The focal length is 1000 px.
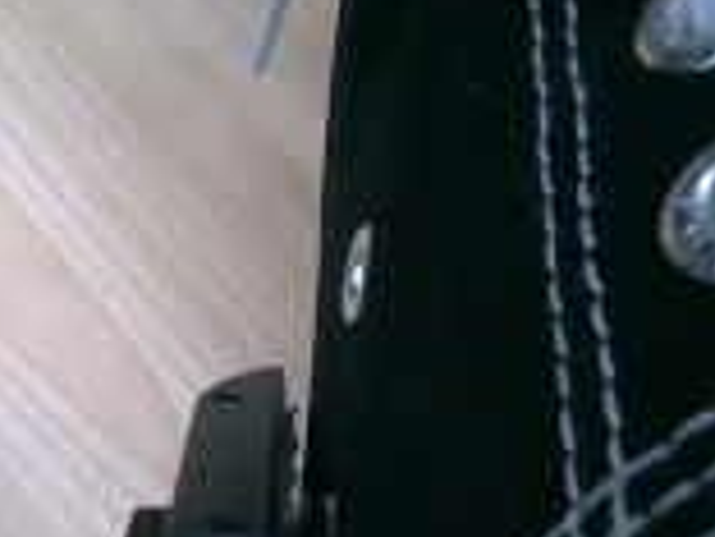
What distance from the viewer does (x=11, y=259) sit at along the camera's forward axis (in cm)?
13.7

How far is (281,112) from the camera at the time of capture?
13.8 cm

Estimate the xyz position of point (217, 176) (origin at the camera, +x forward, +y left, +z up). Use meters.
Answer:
(0.137, 0.019, 0.012)

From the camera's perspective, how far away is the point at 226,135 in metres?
0.138

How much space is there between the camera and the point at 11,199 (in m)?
0.138

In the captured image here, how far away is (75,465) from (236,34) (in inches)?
2.48

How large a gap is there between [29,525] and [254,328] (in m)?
0.041

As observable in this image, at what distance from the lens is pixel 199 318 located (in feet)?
0.442

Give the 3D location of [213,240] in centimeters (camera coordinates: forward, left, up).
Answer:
(13.6, 2.0, 0.4)

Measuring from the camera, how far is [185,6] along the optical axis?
0.462 ft

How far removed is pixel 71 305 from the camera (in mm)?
136

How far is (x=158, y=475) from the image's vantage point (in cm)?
13.2

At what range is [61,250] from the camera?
137 millimetres

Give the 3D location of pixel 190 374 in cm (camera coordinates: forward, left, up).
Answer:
(13.4, 2.3, -1.4)
